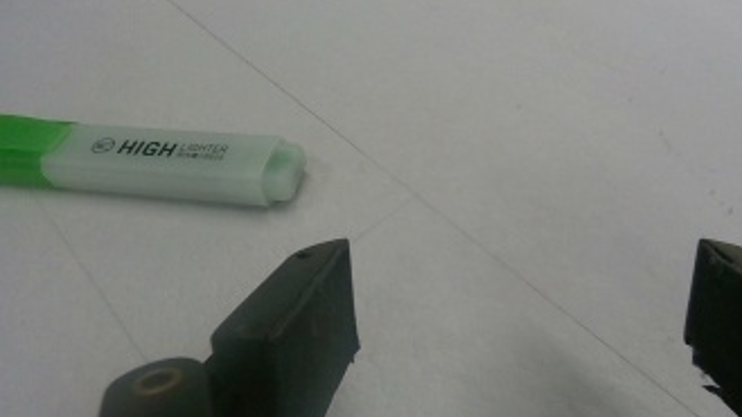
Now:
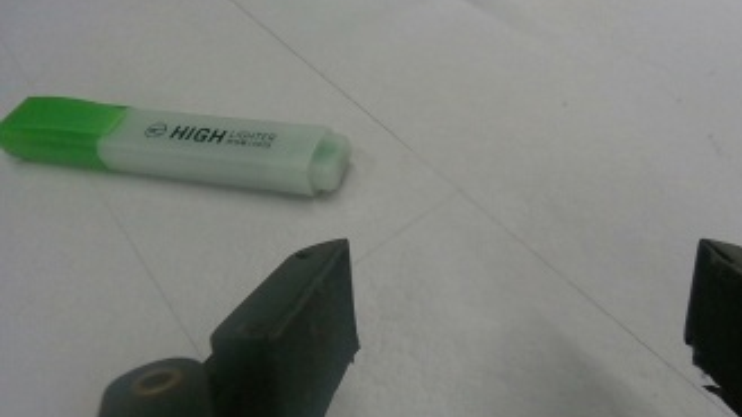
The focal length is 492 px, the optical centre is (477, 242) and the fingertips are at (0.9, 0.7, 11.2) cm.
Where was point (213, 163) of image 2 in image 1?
[163, 177]
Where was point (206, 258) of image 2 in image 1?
[159, 273]
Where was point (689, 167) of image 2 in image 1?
[641, 165]
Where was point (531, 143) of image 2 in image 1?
[487, 146]
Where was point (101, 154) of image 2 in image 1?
[45, 171]
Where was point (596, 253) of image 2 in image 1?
[553, 253]
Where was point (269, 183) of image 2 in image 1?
[222, 195]
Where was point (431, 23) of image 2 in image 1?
[386, 29]
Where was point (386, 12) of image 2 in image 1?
[341, 19]
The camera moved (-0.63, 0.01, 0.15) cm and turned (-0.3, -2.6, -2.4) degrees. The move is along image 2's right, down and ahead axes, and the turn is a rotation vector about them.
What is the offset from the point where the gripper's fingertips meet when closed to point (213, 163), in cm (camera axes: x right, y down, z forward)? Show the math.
In image 1: (163, 177)
Lens distortion: small
With the camera's turn undone = (163, 177) rotated by (0.3, 2.6, 2.4) degrees = (196, 164)
Shift in x = 196 - 213 = -17 px
Pixels from centre = 196 - 477 = -281 px
Depth = (focal length * move right - pixels from centre * move ahead) / shift = (492 * (-0.63) - (-281) * 0.15) / (-17) = (-309.96 - (-42.15)) / (-17) = -267.81 / (-17) = 15.8 cm
Right of the camera = (x - centre x) * depth / focal length = (213 - 477) * 15.8 / 492 = -8.5 cm
Down from the camera = (y - centre y) * depth / focal length = (163 - 242) * 15.8 / 492 = -2.5 cm
Offset = (right, down, depth) - fingertips = (-8.5, -2.5, 15.8) - (0.9, 0.7, 11.2) = (-9.4, -3.2, 4.6) cm
Between the fingers? no
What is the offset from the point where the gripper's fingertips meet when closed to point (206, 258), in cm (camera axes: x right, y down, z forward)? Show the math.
In image 1: (159, 273)
Lens distortion: small
With the camera's turn undone = (159, 273) rotated by (0.3, 2.6, 2.4) degrees = (189, 257)
Shift in x = 189 - 206 = -17 px
Pixels from centre = 189 - 477 = -288 px
Depth = (focal length * move right - pixels from centre * move ahead) / shift = (492 * (-0.63) - (-288) * 0.15) / (-17) = (-309.96 - (-43.2)) / (-17) = -266.76 / (-17) = 15.7 cm
Right of the camera = (x - centre x) * depth / focal length = (206 - 477) * 15.7 / 492 = -8.6 cm
Down from the camera = (y - centre y) * depth / focal length = (258 - 242) * 15.7 / 492 = 0.5 cm
Offset = (right, down, depth) - fingertips = (-8.6, 0.5, 15.7) - (0.9, 0.7, 11.2) = (-9.5, -0.2, 4.5) cm
Between the fingers? no
